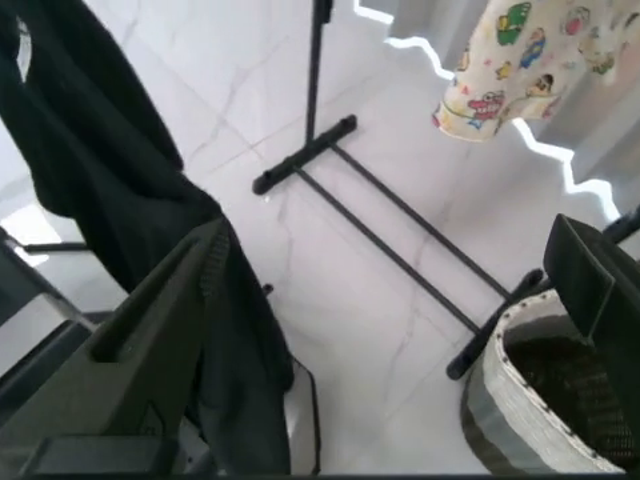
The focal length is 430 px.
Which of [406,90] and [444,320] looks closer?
[444,320]

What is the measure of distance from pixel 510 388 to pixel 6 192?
4.093 ft

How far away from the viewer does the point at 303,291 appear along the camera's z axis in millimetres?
1101

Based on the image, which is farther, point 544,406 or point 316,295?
point 316,295

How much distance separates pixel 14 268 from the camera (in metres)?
0.569

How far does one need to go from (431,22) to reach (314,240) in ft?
2.807

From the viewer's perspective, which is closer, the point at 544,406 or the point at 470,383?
the point at 544,406

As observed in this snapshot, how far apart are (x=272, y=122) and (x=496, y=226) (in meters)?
0.740

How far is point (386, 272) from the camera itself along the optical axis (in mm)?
1139

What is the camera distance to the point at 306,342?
104.3cm

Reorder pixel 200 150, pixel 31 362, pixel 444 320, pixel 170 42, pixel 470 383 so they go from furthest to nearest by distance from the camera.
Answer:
1. pixel 170 42
2. pixel 200 150
3. pixel 444 320
4. pixel 470 383
5. pixel 31 362

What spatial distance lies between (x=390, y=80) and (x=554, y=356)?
3.251ft

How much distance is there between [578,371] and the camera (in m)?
0.971

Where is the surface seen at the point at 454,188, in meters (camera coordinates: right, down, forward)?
(0.404, -0.155, 1.277)

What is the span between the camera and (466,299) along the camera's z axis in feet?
3.668

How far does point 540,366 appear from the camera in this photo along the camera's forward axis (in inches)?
39.75

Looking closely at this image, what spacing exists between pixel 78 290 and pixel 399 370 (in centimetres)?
78.1

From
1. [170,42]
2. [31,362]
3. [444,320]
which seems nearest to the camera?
[31,362]

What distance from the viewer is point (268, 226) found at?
1180 mm

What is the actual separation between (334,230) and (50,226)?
27.95 inches

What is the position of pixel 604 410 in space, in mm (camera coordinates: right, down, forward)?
(650, 390, 933)

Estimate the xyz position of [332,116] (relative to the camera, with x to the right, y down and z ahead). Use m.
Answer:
(0.042, -0.390, 1.369)

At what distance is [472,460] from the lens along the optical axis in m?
0.941
